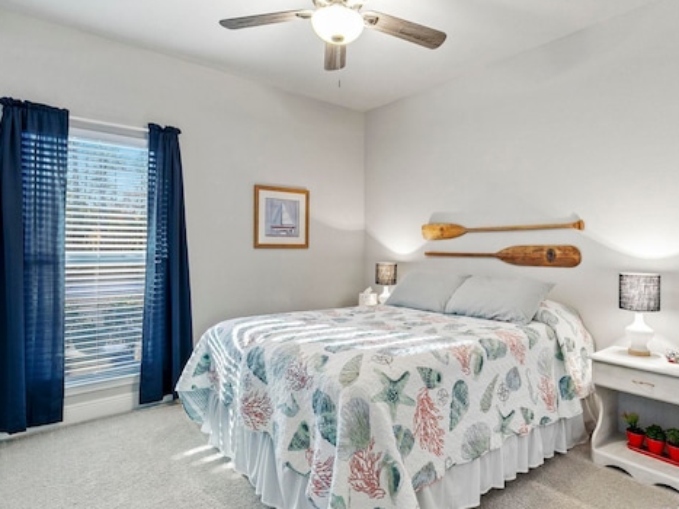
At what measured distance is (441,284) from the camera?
11.3 feet

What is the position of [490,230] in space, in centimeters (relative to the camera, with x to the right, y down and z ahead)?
(125, -20, 356)

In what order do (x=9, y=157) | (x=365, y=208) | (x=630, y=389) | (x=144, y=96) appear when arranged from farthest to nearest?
(x=365, y=208) → (x=144, y=96) → (x=9, y=157) → (x=630, y=389)

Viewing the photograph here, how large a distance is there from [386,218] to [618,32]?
2535mm

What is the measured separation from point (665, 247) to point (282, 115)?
328cm

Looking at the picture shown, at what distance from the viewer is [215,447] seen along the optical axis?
279 centimetres

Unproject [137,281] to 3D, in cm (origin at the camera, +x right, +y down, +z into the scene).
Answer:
(-152, 20, 352)

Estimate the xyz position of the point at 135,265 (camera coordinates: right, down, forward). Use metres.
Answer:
(-1.53, 0.08, 3.51)

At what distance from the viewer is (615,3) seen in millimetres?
2597

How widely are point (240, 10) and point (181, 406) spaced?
2.84 m

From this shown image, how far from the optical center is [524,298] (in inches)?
110

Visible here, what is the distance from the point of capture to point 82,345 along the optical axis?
332 cm

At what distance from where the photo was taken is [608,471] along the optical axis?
7.68 ft

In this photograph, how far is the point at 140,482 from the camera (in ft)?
7.96

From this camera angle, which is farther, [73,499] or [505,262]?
[505,262]

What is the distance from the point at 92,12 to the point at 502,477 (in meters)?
3.67

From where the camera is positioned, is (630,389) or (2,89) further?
(2,89)

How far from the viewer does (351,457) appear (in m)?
1.61

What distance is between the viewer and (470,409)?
205cm

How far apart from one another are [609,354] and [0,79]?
4.11 m

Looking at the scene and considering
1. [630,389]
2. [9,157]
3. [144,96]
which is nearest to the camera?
[630,389]

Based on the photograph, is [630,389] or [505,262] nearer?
[630,389]

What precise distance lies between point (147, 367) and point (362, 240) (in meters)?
2.41
